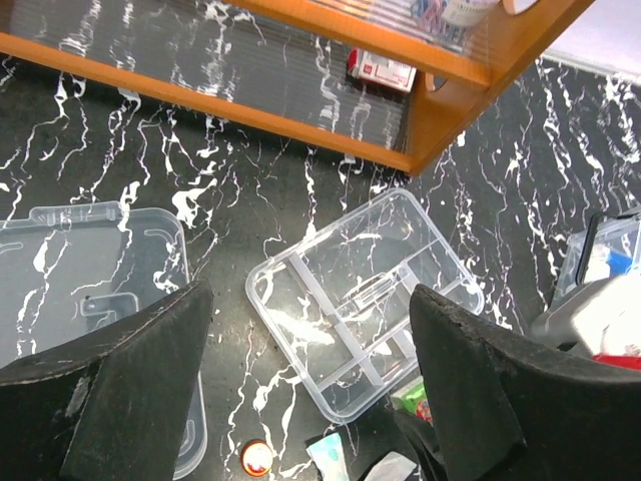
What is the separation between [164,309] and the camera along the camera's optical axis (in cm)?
11.3

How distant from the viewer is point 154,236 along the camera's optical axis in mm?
364

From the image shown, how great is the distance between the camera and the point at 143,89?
0.387 m

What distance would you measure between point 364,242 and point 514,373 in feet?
1.133

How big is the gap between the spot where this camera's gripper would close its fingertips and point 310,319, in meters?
0.232

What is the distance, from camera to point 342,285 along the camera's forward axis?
394 mm

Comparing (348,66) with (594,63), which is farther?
(594,63)

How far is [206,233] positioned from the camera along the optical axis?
378 mm

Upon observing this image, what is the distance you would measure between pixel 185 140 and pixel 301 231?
0.501ft

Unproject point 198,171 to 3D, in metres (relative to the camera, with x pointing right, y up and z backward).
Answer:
(-0.116, 0.072, -0.397)

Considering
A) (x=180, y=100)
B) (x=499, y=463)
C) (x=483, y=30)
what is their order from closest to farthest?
(x=499, y=463) → (x=483, y=30) → (x=180, y=100)

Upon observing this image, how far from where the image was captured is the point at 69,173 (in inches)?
14.33

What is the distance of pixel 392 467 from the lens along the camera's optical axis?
0.334m

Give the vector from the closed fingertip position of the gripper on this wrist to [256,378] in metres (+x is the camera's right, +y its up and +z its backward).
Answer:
(-0.048, -0.100, -0.197)

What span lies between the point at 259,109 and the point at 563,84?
0.471 meters

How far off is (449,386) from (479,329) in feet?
0.064

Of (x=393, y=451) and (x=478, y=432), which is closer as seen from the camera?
(x=478, y=432)

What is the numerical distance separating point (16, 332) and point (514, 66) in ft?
1.440

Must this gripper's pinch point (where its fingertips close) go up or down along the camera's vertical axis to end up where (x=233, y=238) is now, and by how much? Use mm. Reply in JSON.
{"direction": "up", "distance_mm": 23}

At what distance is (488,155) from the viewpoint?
50.1 centimetres

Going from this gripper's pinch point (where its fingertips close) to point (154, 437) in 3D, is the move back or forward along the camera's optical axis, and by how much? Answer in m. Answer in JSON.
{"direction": "back", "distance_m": 0.051}

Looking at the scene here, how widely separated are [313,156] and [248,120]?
80 mm

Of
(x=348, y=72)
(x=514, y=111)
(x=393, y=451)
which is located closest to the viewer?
(x=393, y=451)

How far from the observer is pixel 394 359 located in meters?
0.382

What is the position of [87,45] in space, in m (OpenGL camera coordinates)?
(-0.239, 0.209, -0.411)

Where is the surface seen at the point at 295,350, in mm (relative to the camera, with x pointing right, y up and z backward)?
(-16, -99, -362)

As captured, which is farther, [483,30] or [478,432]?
[483,30]
